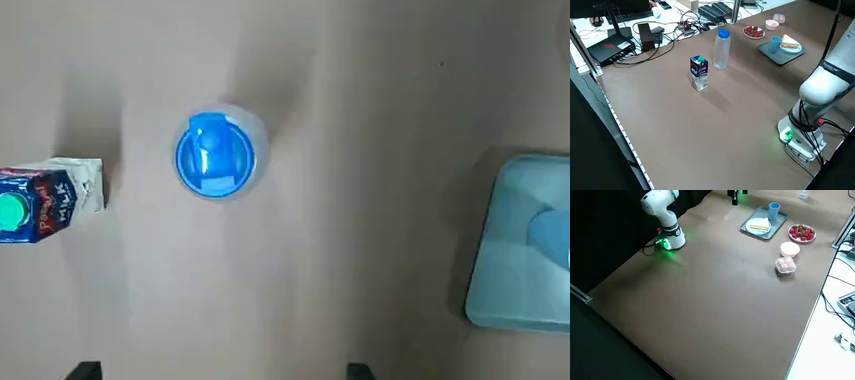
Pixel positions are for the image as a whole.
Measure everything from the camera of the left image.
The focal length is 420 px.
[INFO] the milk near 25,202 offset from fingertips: Left 22 cm, up 5 cm, forward 26 cm
